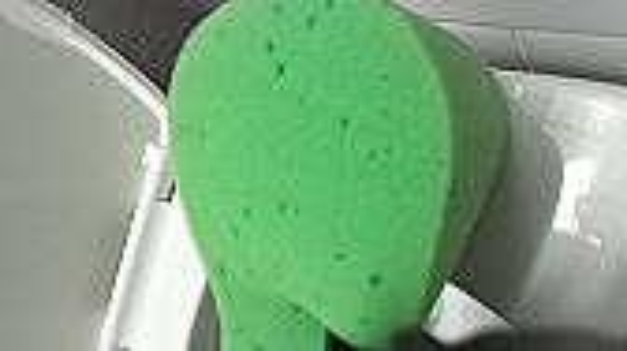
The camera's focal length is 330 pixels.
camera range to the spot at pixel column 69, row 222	24.8 centimetres
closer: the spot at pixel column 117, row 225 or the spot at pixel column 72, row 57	the spot at pixel column 72, row 57
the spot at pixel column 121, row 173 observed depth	25.9 centimetres
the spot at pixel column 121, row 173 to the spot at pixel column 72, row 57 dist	8.9 centimetres
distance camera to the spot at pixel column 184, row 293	24.3 centimetres
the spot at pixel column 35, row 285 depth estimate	24.4 centimetres
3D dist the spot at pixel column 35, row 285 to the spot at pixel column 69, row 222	5.3 centimetres
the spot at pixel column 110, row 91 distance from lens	24.5 centimetres
